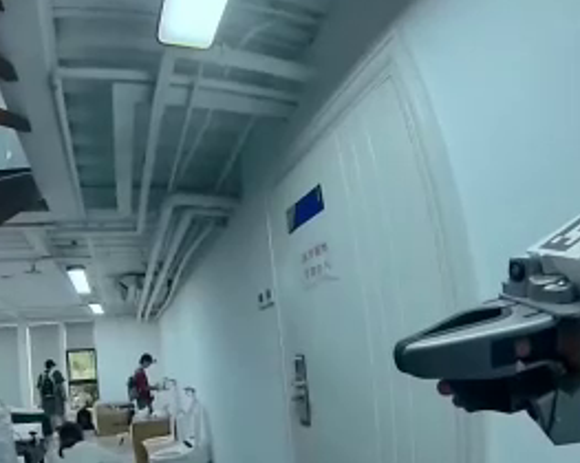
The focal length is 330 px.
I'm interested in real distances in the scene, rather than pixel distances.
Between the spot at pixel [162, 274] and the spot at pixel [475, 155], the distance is 3.30 m.
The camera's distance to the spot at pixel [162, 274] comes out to 3.48 m.
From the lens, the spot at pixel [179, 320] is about 3.80 m away.
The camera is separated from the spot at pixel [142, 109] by 1.56 m.
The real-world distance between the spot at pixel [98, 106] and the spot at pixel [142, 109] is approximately 0.41 m.
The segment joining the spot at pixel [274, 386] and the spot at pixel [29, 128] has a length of 1.90 m.
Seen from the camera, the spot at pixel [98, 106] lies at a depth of 1.73 m.
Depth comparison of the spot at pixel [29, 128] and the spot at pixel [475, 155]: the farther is the spot at pixel [29, 128].
